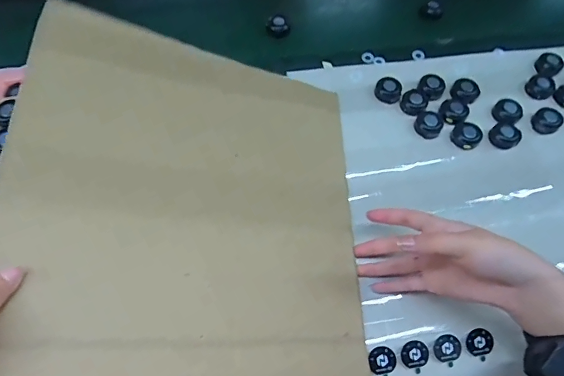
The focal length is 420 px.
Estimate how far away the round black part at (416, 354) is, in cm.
36.2
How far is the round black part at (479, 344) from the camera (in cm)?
36.6
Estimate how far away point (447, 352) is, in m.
0.359
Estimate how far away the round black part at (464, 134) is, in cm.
45.4
